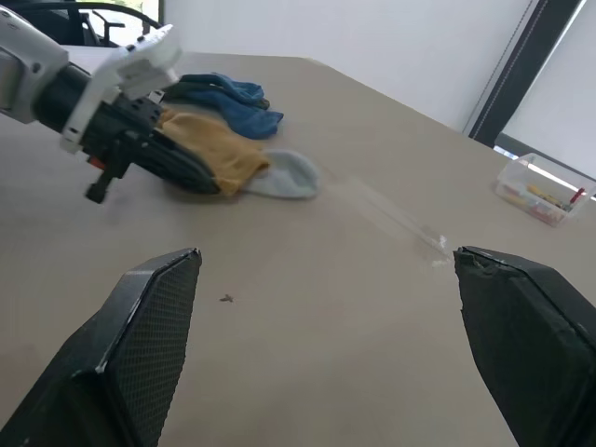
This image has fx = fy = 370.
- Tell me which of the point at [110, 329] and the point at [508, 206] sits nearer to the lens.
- The point at [110, 329]
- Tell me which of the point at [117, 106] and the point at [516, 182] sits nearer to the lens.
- The point at [117, 106]
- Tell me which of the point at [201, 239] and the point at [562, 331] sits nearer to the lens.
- The point at [562, 331]
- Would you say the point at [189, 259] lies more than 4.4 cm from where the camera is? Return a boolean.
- True
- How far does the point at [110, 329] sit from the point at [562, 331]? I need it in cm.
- 7.6 cm
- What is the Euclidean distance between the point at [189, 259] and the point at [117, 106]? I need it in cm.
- 22.4 cm
